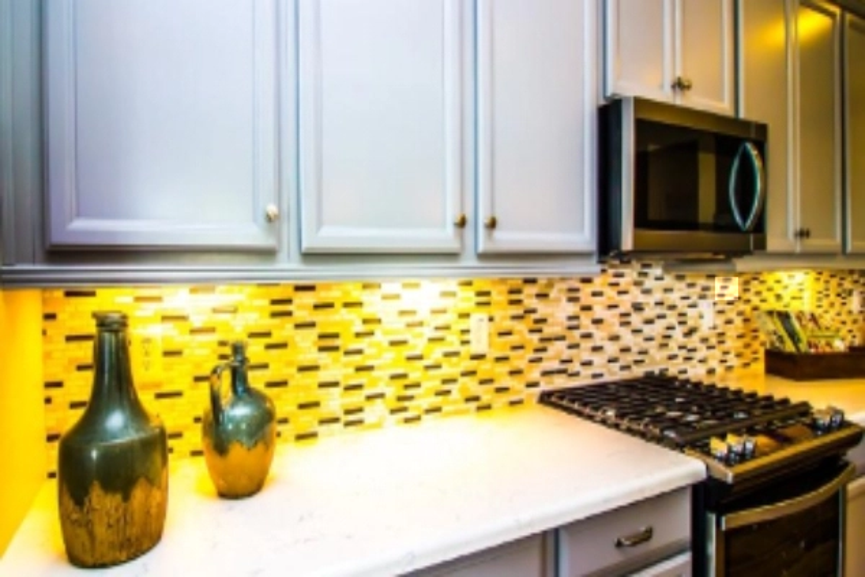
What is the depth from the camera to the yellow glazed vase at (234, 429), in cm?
103.6
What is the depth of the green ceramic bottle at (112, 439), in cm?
82.6
